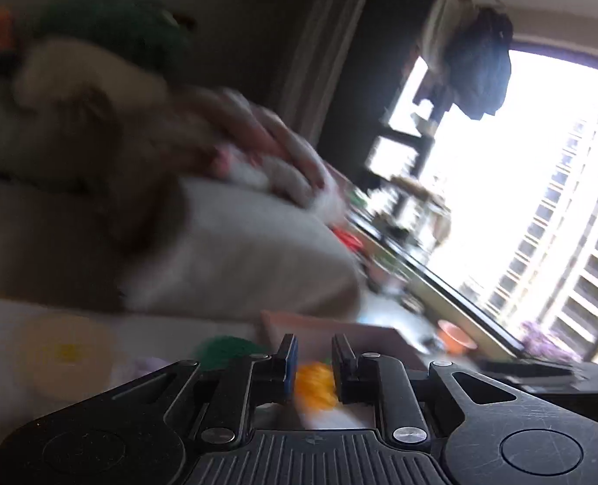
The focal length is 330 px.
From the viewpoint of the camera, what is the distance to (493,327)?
6.051ft

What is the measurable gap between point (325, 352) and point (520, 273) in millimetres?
2244

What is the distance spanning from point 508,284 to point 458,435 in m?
2.488

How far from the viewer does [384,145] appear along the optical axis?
2.994 meters

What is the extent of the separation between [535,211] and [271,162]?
2.234m

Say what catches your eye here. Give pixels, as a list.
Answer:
- box (334, 330)

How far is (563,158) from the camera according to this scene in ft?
5.593

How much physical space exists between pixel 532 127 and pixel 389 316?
176.0 centimetres

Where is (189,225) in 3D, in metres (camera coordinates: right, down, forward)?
(-0.116, -0.019, 0.331)

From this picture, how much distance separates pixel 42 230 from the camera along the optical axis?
1.589ft

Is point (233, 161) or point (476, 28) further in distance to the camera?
point (476, 28)

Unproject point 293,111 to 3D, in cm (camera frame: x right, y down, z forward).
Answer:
(-1.5, -33.9, 79.1)

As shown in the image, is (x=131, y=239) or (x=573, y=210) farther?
(x=573, y=210)

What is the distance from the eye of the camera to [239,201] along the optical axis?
1.406 ft

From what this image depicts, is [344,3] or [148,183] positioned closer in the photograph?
[148,183]

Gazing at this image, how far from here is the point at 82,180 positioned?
2.329ft

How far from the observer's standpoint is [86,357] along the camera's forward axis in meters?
0.148

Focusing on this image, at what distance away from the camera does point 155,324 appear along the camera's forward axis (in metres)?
0.328
